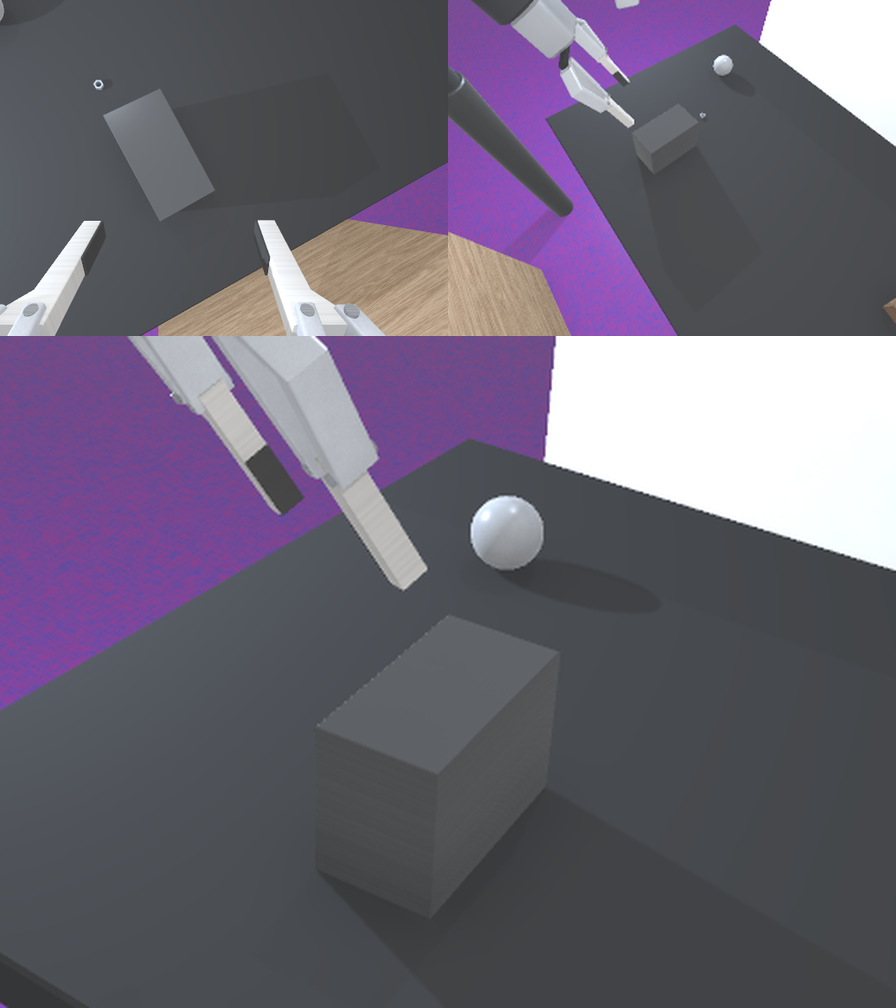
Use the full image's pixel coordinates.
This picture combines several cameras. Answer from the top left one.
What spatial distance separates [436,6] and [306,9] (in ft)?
0.696

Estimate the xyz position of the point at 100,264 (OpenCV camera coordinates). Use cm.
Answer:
(-13.7, 10.6, 27.1)

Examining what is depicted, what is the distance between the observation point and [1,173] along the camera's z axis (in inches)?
9.89

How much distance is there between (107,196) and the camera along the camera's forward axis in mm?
278

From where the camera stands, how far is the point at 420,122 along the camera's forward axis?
1.296 ft

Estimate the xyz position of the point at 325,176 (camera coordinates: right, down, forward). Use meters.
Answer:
(0.128, 0.012, 0.350)

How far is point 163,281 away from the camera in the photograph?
28.7 centimetres

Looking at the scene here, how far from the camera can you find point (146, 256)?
28.4cm

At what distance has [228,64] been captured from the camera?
32.8 cm

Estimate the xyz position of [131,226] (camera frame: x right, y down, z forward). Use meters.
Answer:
(-0.107, 0.066, 0.282)

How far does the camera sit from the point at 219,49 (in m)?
0.326

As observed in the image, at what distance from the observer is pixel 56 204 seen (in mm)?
263

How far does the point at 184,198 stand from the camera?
22.7 cm
